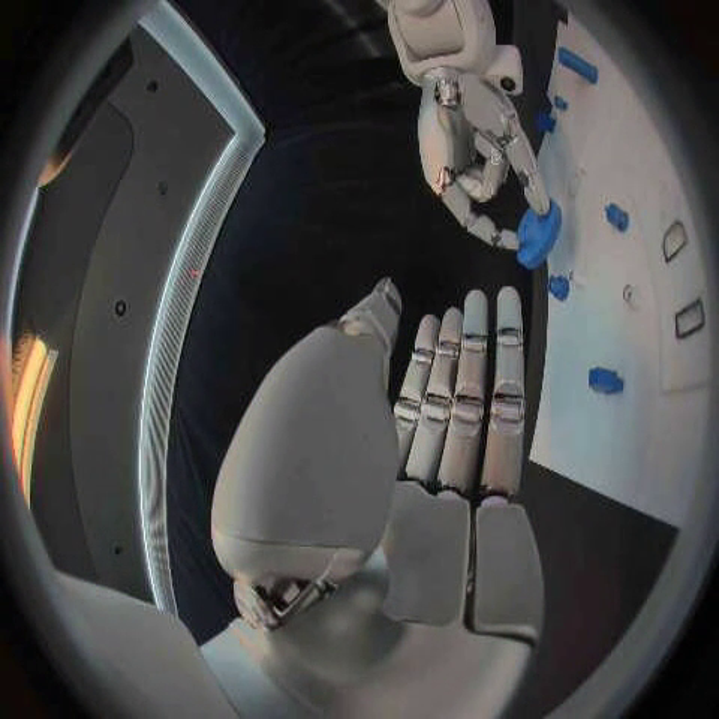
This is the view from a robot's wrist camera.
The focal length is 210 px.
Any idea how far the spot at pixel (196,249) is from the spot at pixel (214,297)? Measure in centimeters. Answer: Somewhere around 41.4 centimeters.
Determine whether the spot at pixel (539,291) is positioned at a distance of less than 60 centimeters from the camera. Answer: yes
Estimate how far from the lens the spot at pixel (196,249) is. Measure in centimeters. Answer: 92.6 centimeters, roughly.
